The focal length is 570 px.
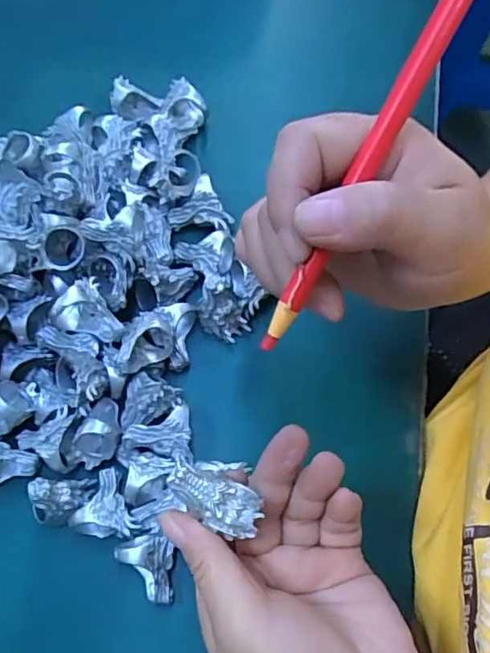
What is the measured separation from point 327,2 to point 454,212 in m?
0.324

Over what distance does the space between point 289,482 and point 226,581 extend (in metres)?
0.046

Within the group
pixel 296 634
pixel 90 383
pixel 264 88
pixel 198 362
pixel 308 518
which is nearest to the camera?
pixel 296 634

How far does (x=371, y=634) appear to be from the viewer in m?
0.204

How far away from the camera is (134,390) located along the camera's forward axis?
30.5cm

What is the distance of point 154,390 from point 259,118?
23.3cm

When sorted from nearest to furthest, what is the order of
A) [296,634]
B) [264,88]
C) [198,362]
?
[296,634]
[198,362]
[264,88]

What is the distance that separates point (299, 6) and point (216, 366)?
29.2 cm

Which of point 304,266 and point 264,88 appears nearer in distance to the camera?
point 304,266

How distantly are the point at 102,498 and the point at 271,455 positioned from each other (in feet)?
0.359

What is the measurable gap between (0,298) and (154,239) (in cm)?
9.4

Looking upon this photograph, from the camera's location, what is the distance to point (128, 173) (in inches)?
14.64

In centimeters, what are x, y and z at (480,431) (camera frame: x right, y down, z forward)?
(9.8, 4.7, 24.0)

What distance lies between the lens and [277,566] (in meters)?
0.227

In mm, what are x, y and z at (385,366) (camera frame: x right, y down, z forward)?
(80, 27, 334)

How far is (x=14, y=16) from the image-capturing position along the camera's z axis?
17.59 inches

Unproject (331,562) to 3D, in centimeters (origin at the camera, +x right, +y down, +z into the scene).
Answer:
(3.6, 10.0, 22.5)

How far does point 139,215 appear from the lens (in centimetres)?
33.9

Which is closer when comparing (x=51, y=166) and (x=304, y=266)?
(x=304, y=266)

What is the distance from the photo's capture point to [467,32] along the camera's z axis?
3.261 feet

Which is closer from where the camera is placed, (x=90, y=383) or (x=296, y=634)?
(x=296, y=634)

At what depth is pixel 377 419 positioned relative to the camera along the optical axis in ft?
1.051

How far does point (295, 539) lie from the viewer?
9.01 inches
